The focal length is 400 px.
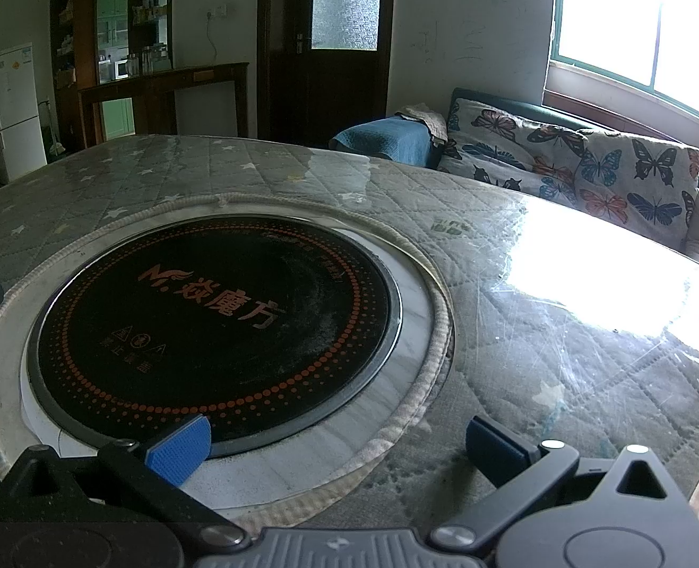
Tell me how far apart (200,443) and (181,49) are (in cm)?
305.8

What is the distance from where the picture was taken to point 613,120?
1.602 m

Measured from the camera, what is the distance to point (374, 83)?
1.946 metres

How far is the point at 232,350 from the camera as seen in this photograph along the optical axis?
0.649 ft

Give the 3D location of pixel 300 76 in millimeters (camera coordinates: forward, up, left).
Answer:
(2321, 1366, 305)

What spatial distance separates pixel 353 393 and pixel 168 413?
0.087 m

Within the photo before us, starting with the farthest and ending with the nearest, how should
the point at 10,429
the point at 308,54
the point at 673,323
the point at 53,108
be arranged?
the point at 53,108 → the point at 308,54 → the point at 673,323 → the point at 10,429

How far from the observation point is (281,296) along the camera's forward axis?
241mm

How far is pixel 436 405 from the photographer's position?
0.554 feet

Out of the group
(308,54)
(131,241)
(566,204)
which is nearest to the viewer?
(131,241)

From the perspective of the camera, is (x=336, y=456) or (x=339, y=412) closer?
(x=336, y=456)

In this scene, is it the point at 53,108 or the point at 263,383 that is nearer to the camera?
the point at 263,383

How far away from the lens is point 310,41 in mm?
2229

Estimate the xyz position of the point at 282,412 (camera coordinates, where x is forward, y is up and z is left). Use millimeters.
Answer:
(167, -56, 30)

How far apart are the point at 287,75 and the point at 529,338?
2.625 metres

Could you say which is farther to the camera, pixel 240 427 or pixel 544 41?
pixel 544 41

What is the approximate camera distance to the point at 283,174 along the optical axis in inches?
17.12

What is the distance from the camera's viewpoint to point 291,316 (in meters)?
0.225

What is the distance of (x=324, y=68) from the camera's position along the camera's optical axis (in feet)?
7.347

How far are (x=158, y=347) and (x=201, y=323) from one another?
3.0cm

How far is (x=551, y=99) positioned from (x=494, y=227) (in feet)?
6.265

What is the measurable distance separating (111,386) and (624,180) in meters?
1.758

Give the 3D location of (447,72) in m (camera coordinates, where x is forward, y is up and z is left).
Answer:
(1.738, 1.064, -0.487)
